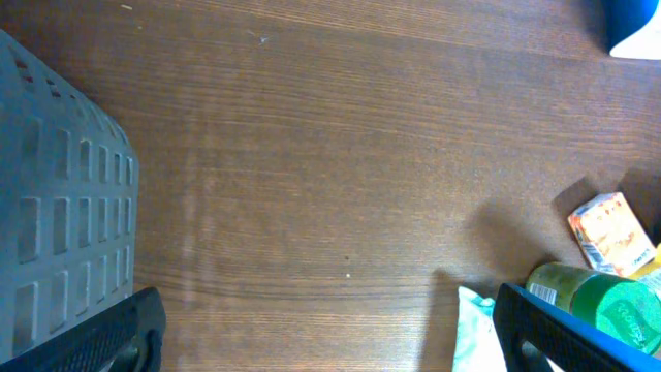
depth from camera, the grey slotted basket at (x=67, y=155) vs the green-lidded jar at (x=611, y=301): closer
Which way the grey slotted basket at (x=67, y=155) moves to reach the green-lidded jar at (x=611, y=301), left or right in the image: right.
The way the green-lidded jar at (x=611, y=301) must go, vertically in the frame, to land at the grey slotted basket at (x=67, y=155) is up.
